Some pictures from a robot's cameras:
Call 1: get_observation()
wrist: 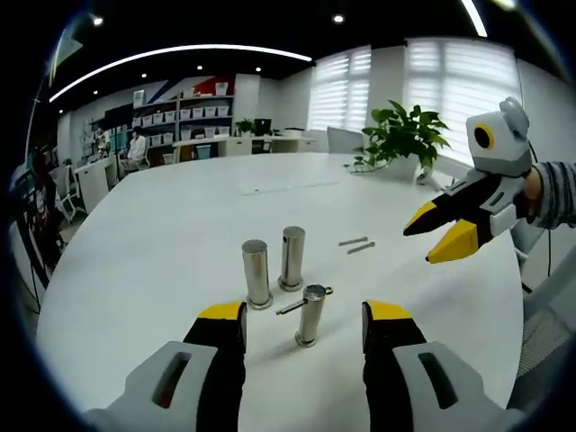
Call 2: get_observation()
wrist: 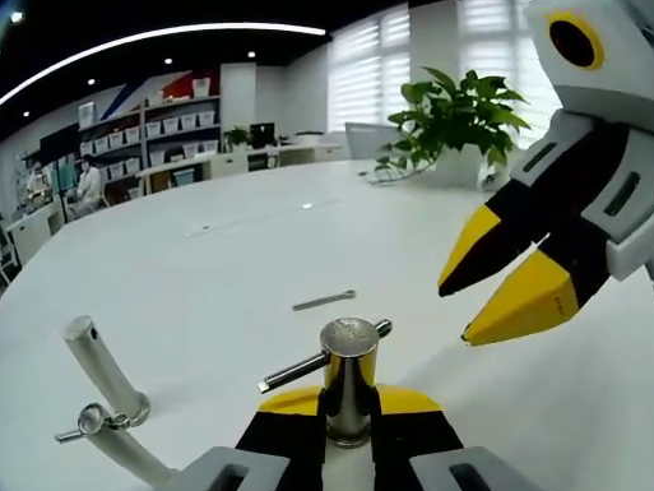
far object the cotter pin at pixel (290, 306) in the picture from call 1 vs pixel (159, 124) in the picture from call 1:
pixel (159, 124) in the picture from call 1
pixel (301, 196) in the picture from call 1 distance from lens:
0.44 m
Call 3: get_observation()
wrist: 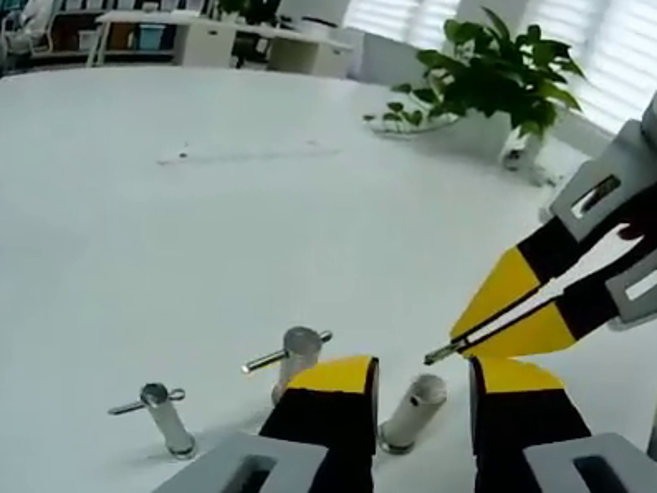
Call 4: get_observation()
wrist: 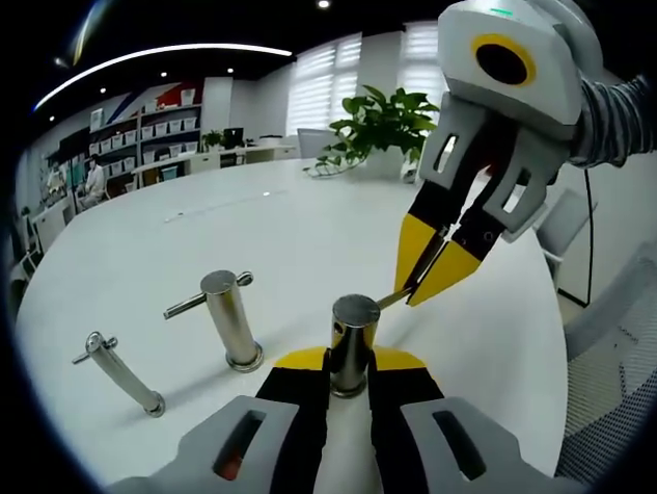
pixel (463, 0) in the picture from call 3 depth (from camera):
2.36 m
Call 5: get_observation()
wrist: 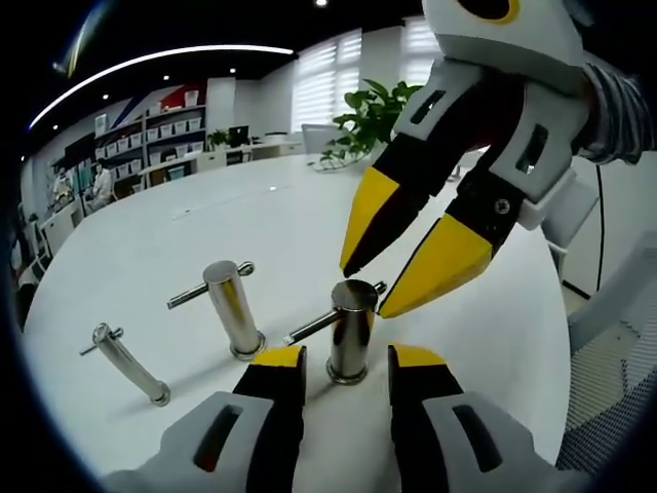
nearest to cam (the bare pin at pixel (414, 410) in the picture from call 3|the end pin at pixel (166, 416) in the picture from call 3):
the end pin
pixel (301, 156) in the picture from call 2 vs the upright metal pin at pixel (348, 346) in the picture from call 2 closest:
the upright metal pin at pixel (348, 346) in the picture from call 2
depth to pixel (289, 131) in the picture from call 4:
3.93 m
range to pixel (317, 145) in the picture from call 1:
3.47 m
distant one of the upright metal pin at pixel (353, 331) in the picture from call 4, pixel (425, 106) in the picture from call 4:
pixel (425, 106) in the picture from call 4
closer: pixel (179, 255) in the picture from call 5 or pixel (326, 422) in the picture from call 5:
pixel (326, 422) in the picture from call 5
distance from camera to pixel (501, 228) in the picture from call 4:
0.08 m
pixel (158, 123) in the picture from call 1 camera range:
3.37 m
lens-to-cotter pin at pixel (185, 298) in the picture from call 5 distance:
0.08 m
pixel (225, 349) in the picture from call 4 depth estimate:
0.13 m
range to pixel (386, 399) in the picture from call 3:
0.22 m
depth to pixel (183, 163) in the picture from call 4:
3.63 m
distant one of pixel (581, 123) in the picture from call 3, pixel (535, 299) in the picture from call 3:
pixel (581, 123) in the picture from call 3
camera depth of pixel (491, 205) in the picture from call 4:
0.09 m
